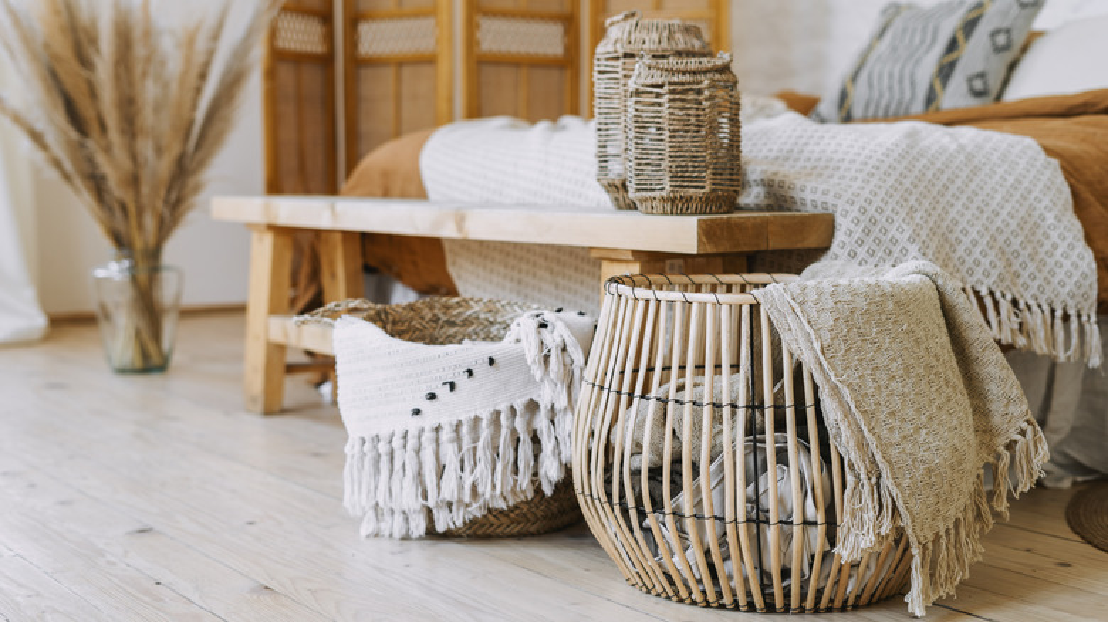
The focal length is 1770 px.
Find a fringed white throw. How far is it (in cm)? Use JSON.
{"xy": [853, 181], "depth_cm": 290.0}
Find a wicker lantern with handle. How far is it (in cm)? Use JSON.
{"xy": [617, 78], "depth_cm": 299.1}
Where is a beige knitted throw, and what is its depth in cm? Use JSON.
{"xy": [911, 412], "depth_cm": 233.1}
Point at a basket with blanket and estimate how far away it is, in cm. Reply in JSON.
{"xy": [796, 438], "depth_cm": 234.4}
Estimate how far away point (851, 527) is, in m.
2.307
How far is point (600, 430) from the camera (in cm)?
250.7
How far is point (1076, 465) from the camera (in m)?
3.256
